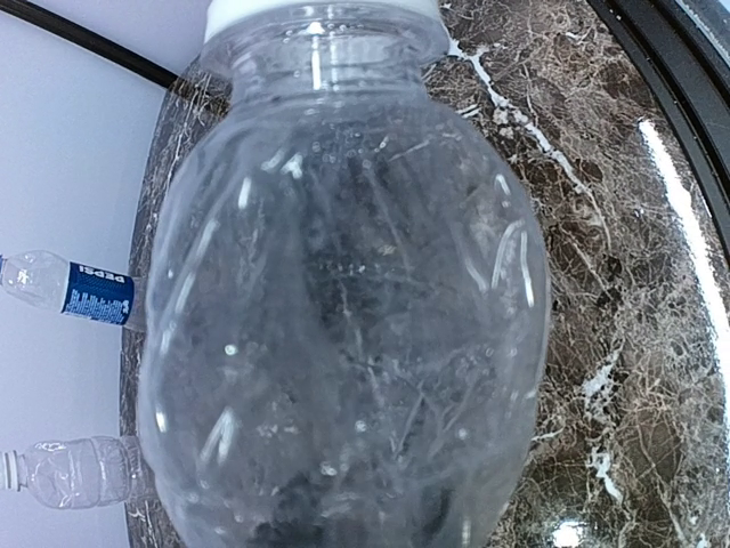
<question>If you measured straight from the spot at pixel (74, 525) to the spot at pixel (104, 248) with a ruler, what would you get? No need to be exact.</question>
<answer>around 469 mm</answer>
<question>Is the spot at pixel (74, 136) at a shallower depth than the spot at pixel (509, 531)?</question>
<answer>no</answer>
<question>More than 240 mm between the camera and the spot at pixel (55, 403)?</question>
<answer>yes</answer>
